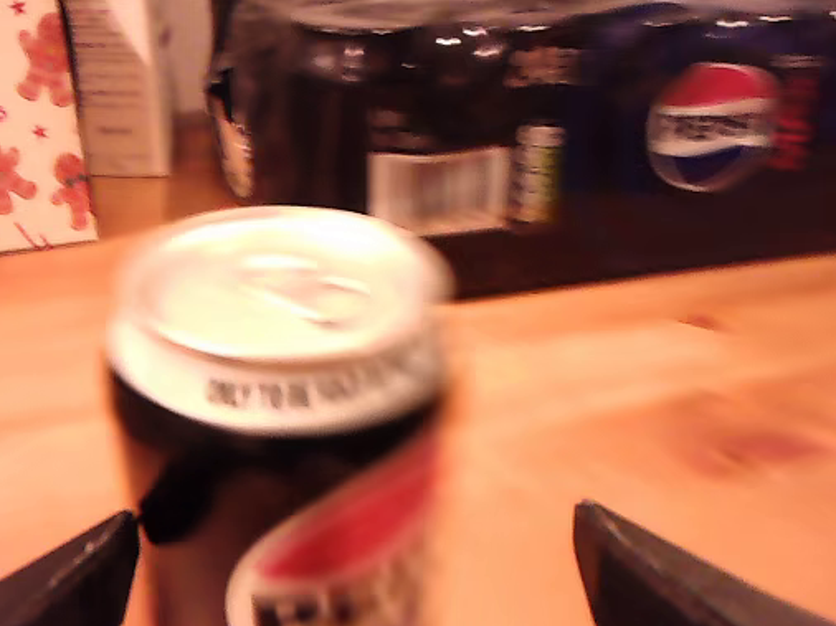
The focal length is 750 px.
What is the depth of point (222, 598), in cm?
12.7
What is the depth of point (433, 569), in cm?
22.0
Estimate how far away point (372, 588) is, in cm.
13.0
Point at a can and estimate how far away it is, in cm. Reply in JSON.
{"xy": [278, 365], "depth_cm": 11.0}
